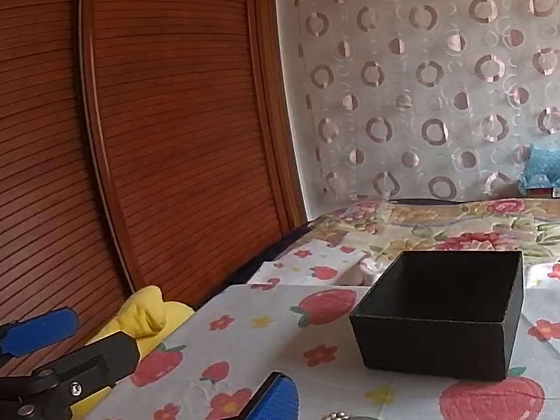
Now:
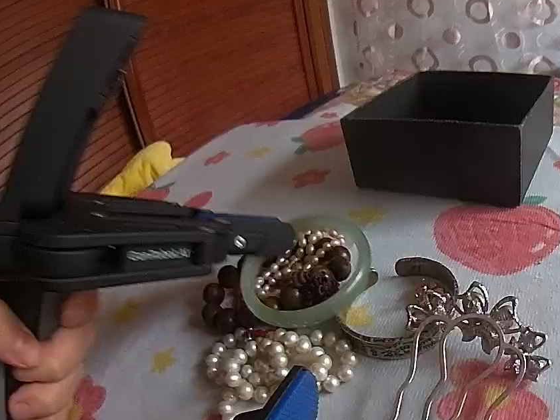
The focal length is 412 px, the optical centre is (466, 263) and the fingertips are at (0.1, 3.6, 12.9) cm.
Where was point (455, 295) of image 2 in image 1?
out of view
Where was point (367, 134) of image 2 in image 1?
[374, 329]
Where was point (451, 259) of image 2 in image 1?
out of view
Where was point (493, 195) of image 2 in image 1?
[483, 374]
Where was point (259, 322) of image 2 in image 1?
out of view
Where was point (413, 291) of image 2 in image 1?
out of view
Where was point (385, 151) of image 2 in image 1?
[391, 344]
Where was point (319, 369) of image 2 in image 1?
out of view
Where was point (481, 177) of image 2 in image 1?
[473, 362]
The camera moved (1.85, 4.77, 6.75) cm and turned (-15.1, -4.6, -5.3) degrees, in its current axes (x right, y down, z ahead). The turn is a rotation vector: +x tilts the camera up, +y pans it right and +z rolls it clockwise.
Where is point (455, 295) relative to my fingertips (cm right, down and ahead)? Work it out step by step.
In image 1: out of view, so can't triangulate
Depth by eye ≈ 19.1 cm
Right of the camera = (x - centre x) × depth / focal length = (455 - 466) × 19.1 / 412 = -0.5 cm
Down from the camera = (y - centre y) × depth / focal length = (295 - 263) × 19.1 / 412 = 1.5 cm
Offset = (right, down, depth) - fingertips = (-0.5, 1.5, 19.1) - (0.1, 3.6, 12.9) = (-0.6, -2.1, 6.2) cm
If I closed now, would that point be between the fingertips? no
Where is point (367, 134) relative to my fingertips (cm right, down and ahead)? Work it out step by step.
In image 1: (374, 329)
Lens distortion: too large to triangulate
Depth by eye ≈ 26.3 cm
Right of the camera ≈ -6.7 cm
Down from the camera ≈ -8.7 cm
Offset = (right, down, depth) - fingertips = (-6.7, -8.7, 26.3) - (0.1, 3.6, 12.9) = (-6.8, -12.3, 13.4) cm
If I closed now, would that point be between the fingertips? no
